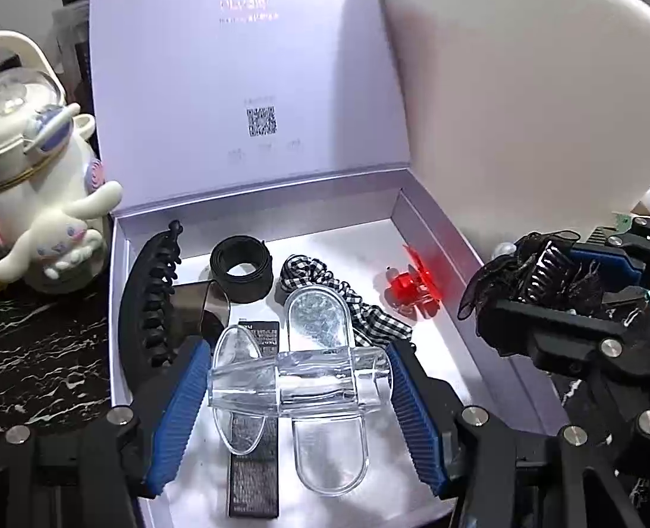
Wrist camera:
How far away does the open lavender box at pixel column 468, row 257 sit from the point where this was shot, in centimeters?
23.0 cm.

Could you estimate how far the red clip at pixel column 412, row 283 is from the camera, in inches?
9.8 in.

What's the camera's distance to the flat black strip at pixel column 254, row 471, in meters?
0.163 m.

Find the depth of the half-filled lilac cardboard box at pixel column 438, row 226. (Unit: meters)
0.255 m.

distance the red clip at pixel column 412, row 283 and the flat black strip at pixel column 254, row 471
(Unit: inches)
6.2 in.

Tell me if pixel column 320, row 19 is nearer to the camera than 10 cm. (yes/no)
No.

